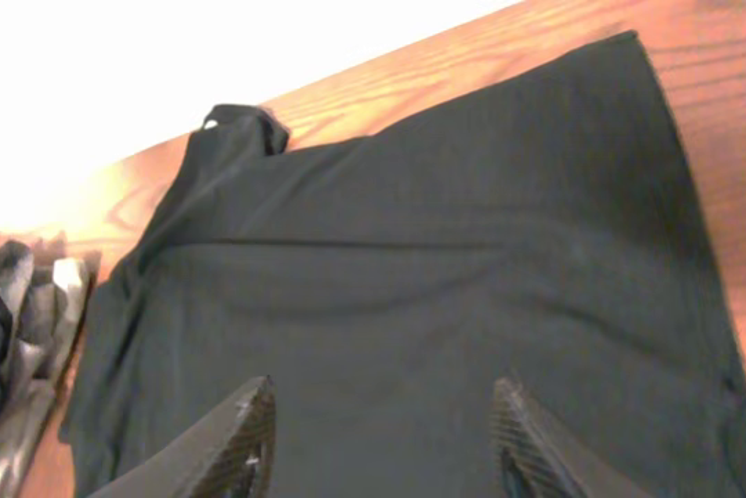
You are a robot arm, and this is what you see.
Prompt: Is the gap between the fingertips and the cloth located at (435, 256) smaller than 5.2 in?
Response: No.

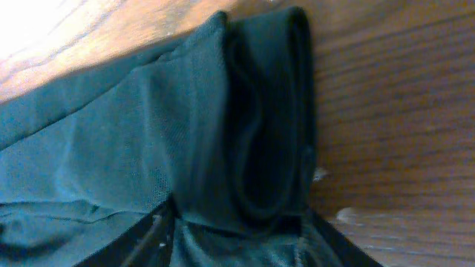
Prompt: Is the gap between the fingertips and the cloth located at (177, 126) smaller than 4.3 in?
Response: Yes.

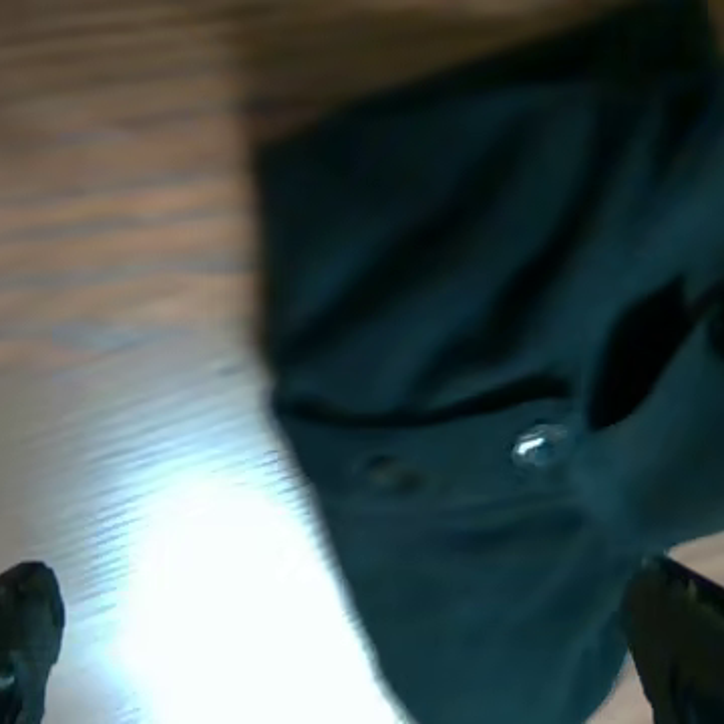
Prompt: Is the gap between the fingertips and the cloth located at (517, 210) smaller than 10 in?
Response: Yes.

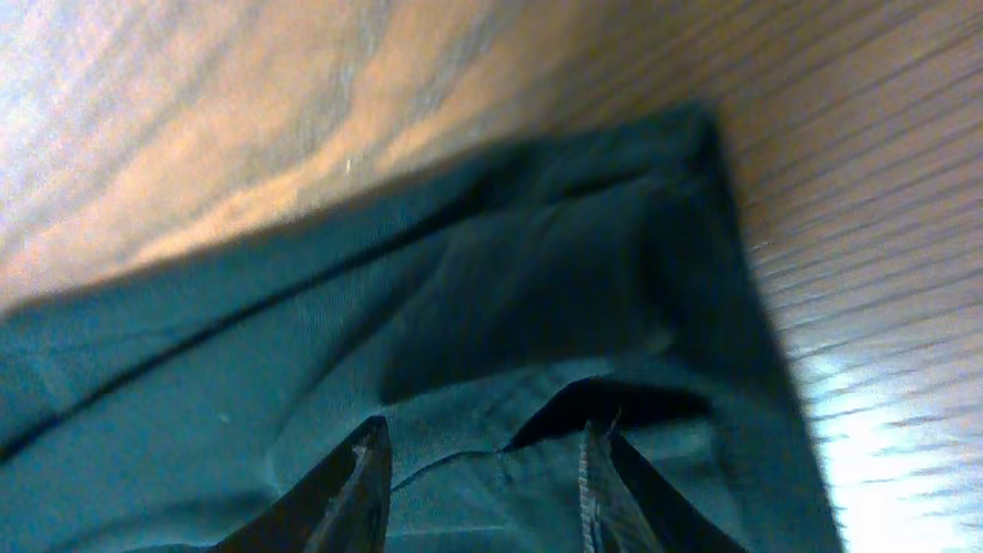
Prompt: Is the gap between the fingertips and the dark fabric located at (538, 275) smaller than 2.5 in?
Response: Yes.

